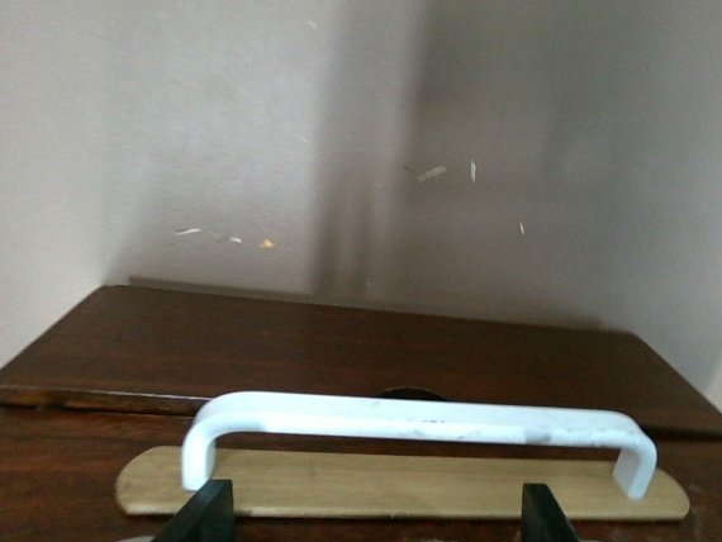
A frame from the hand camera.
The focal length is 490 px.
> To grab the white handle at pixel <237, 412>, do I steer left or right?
Left, as far as I can tell.
